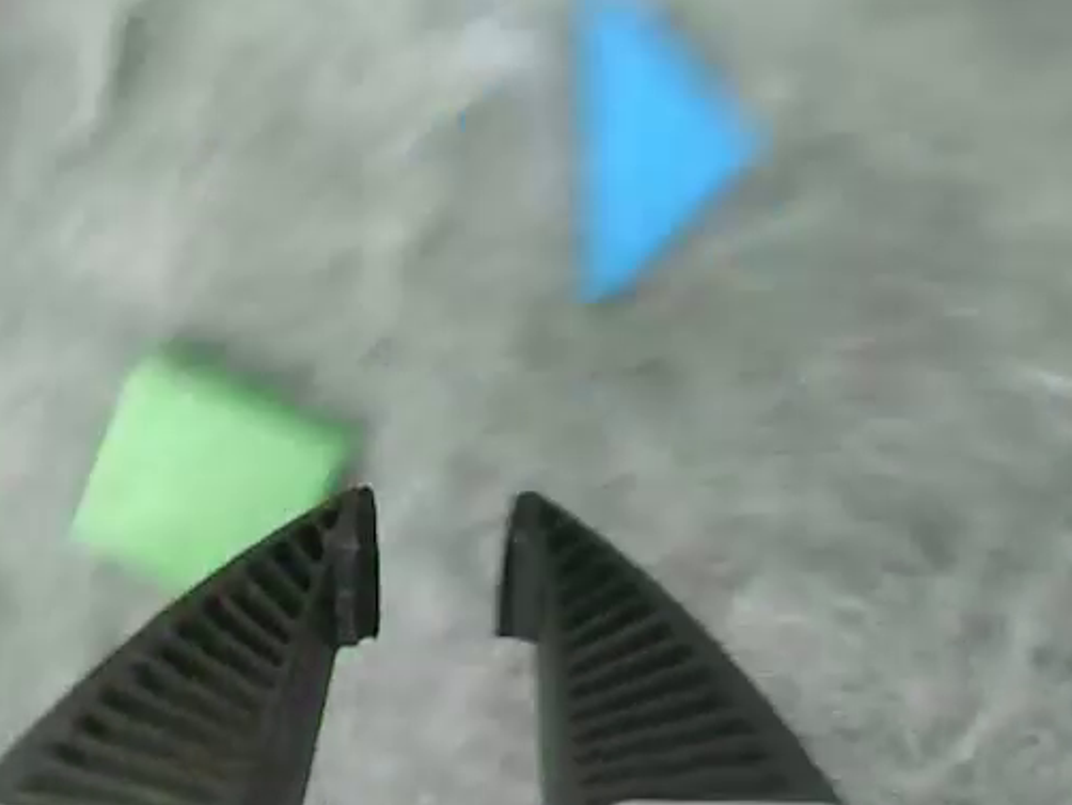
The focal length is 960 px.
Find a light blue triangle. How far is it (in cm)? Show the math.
Pixel: (645, 137)
Edge pixels: (573, 140), (756, 135)
Span in pixels = sqrt((756 - 573)^2 + (140 - 135)^2) = 183 px
Actual span: about 3.1 cm
Distance = focal length * actual span / span in pixels = 960 * 3.1 / 183 = 16.3 cm
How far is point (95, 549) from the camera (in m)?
0.167
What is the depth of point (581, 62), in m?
0.152
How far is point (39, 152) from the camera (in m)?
0.152
